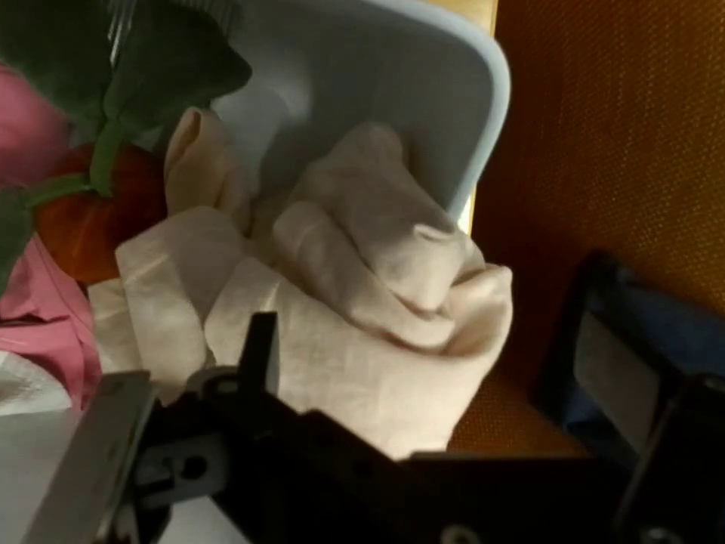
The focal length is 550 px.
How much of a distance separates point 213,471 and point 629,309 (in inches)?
15.26

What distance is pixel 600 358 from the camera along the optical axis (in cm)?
15.2

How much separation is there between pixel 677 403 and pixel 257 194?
10.15 inches

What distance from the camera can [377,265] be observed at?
7.49 inches

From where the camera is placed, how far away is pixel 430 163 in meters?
0.20

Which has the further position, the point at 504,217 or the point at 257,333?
the point at 504,217

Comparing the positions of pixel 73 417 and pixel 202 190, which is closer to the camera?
pixel 202 190

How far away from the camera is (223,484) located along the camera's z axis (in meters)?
0.11

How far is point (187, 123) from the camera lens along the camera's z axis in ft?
0.89

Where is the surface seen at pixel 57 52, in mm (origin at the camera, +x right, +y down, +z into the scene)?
(-142, -103, 252)

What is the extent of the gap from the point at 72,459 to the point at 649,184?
0.45m

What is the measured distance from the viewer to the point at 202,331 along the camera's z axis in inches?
8.29

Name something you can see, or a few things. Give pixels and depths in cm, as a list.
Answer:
- pink cloth (1, 136): 30.1 cm

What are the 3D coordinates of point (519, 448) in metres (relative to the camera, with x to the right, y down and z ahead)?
(0.146, 0.165, 0.527)

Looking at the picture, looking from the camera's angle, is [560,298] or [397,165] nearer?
[397,165]

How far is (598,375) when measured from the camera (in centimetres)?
15.4

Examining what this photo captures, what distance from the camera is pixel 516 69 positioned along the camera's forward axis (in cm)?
52.0

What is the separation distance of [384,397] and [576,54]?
38.1 centimetres
